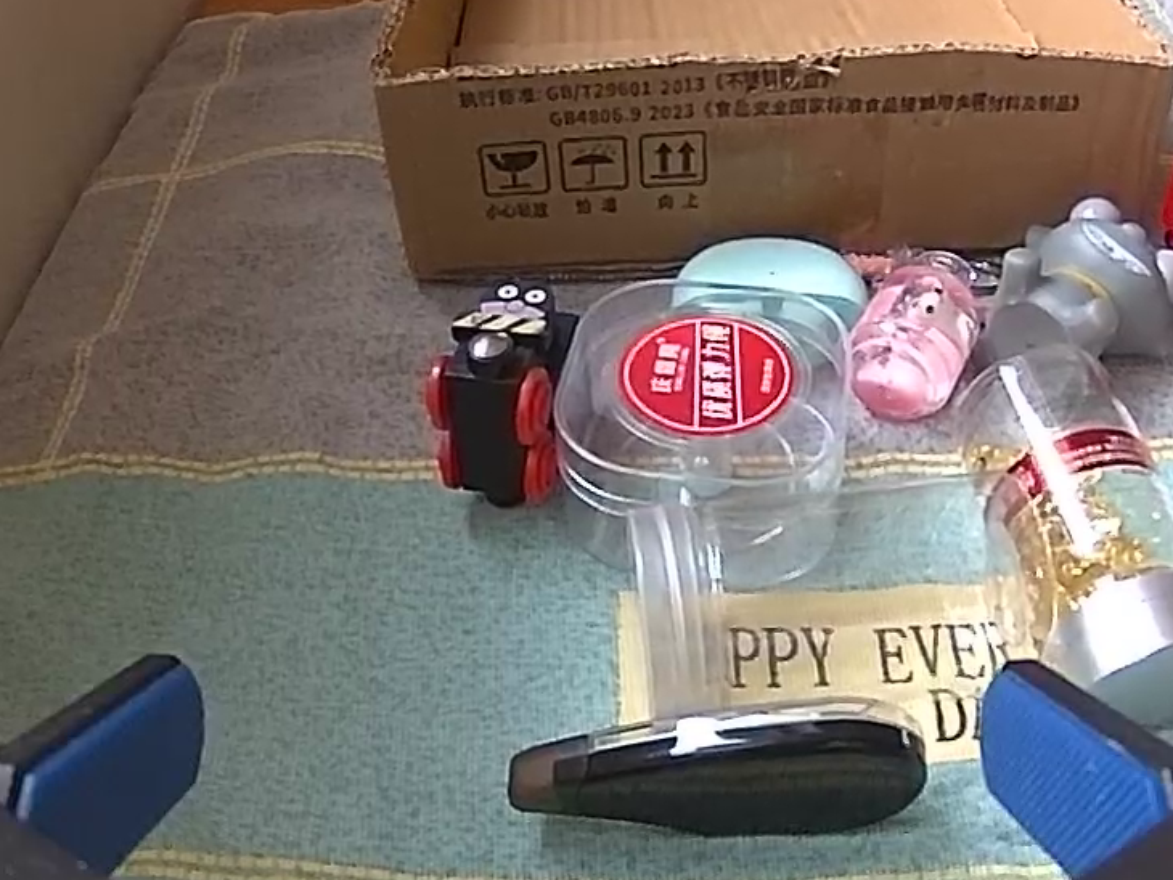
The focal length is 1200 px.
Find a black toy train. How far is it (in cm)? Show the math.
Pixel: (494, 395)
Edges: (484, 501), (510, 282)
Size in pixels = √((510 - 484)² + (501 - 282)²) = 221 px
Physical size ≈ 5.8 cm
Distance from the camera = focal length · physical size / size in pixels = 1200 · 5.8 / 221 = 31.5 cm
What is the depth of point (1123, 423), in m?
0.279
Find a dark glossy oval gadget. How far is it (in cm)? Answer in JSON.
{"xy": [720, 770], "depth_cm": 23.0}
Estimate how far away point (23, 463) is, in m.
0.346
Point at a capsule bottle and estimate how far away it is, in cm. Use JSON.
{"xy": [1107, 543], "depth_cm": 25.6}
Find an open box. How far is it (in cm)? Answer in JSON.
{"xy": [768, 77], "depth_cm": 34.4}
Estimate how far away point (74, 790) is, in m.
0.104
